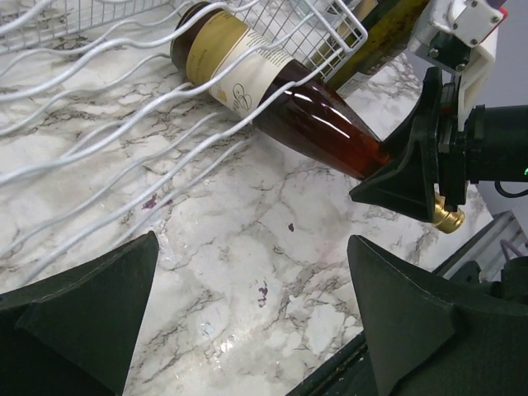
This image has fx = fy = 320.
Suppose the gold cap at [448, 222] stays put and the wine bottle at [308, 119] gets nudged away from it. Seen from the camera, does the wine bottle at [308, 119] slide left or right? left
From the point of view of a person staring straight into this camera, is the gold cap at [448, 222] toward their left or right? left
